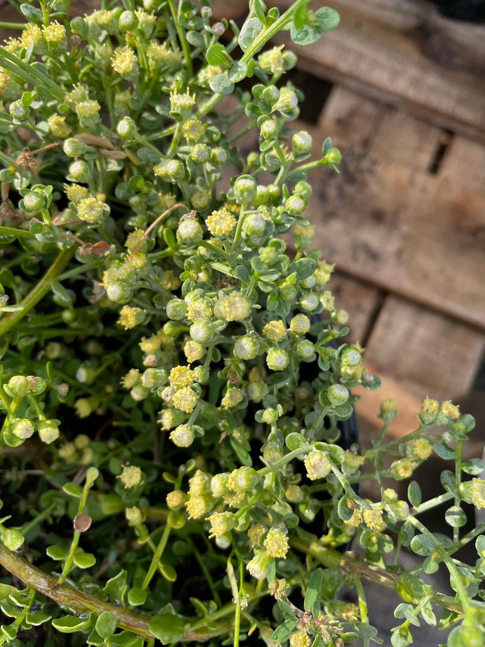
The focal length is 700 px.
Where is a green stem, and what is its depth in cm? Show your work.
Pixel: (156, 556)
Endpoints: (144, 588), (169, 525)
Apparent size = √((169 - 144)² + (588 - 525)²) = 68 px
Actual size ≈ 2.1 cm
Depth = focal length · actual size / apparent size = 700 · 2.1 / 68 = 21.6 cm
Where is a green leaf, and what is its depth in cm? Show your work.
Pixel: (72, 623)
Endpoints: (52, 626), (91, 622)
Apparent size = √((91 - 52)² + (626 - 622)²) = 39 px
Actual size ≈ 1.1 cm
Depth = focal length · actual size / apparent size = 700 · 1.1 / 39 = 19.7 cm
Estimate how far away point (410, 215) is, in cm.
32.3
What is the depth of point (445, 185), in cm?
32.2
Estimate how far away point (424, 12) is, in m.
0.31
